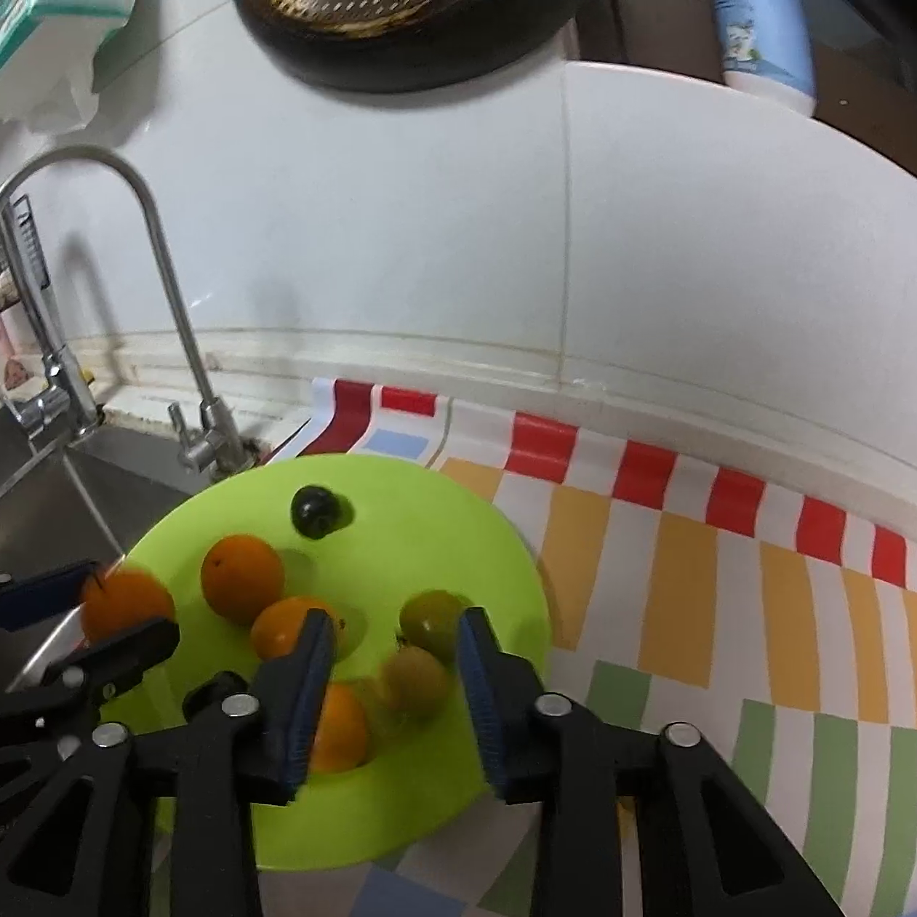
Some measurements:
<question>If a divider were set up midway between the orange at column 241, row 572 and the small brownish-yellow round fruit at column 414, row 684, which compartment would the small brownish-yellow round fruit at column 414, row 684 end up in, from the camera's view: left or right?</question>
<answer>right</answer>
<question>Which way should the orange at column 241, row 572 be pushed to move it toward the middle of the photo, right or left?</question>
<answer>right</answer>
<question>If the gripper traveled in a straight line from the camera to each object, which trip would be shorter, the small brownish-yellow round fruit at column 414, row 684 or the dark round fruit at column 317, row 510?</question>
<answer>the small brownish-yellow round fruit</answer>
